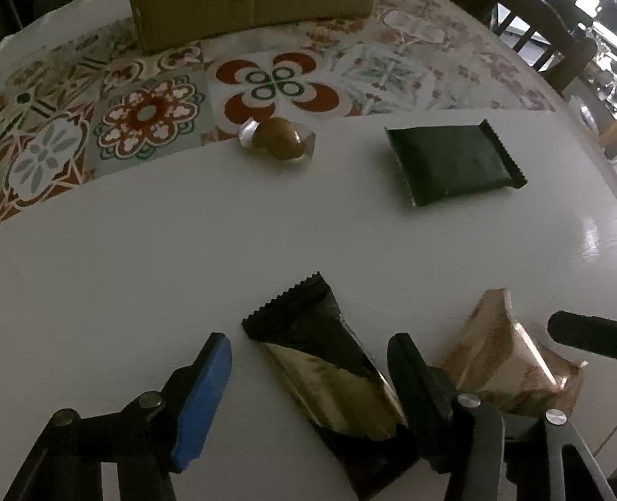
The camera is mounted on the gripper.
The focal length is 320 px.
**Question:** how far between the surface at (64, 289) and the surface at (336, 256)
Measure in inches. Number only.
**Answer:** 5.5

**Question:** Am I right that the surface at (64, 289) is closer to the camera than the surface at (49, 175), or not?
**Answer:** Yes.

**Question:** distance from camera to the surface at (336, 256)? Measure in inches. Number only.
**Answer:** 5.7

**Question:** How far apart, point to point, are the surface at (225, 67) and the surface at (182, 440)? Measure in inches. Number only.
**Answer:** 9.3

